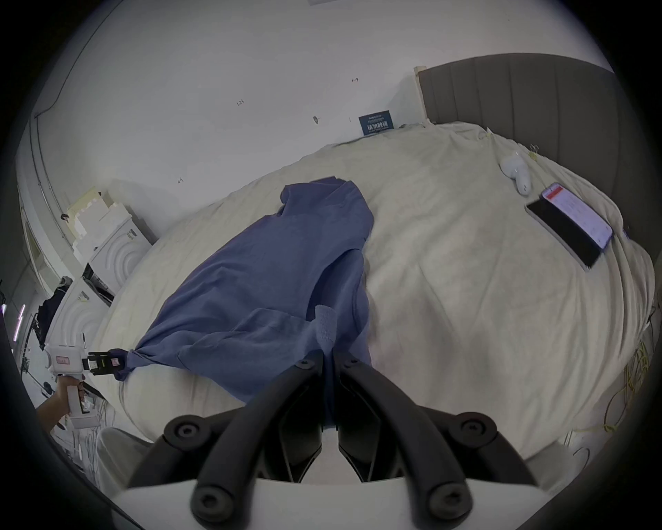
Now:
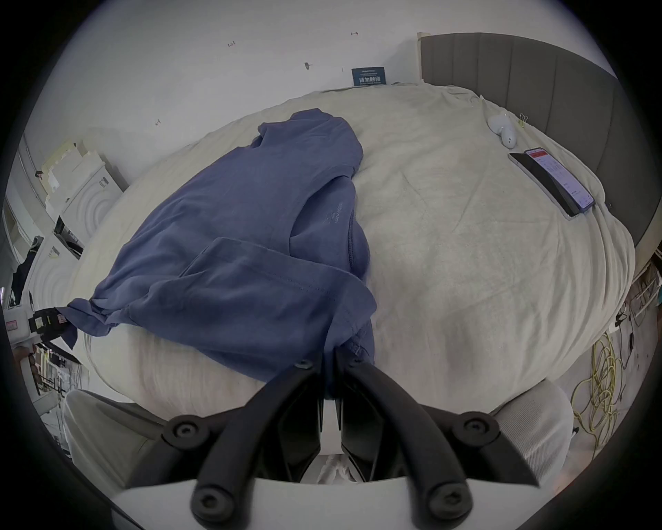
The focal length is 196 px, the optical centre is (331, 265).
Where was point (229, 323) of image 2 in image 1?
hidden
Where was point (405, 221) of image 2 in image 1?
[421, 329]
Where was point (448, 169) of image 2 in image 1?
[465, 251]
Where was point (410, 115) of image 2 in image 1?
[422, 176]
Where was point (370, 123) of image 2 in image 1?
[385, 194]
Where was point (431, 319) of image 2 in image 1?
hidden
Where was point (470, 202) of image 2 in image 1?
[486, 291]
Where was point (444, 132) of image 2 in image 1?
[459, 195]
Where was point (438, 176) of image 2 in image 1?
[455, 263]
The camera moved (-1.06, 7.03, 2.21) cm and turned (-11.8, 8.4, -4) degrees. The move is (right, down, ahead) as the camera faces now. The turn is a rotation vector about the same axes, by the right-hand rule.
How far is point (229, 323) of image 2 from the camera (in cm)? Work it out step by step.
In image 1: hidden, so can't triangulate
Depth by eye ~ 14.9 cm
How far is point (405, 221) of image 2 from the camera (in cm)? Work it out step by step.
In image 1: (421, 329)
Lens distortion: too large to triangulate
Depth by eye ~ 17.1 cm
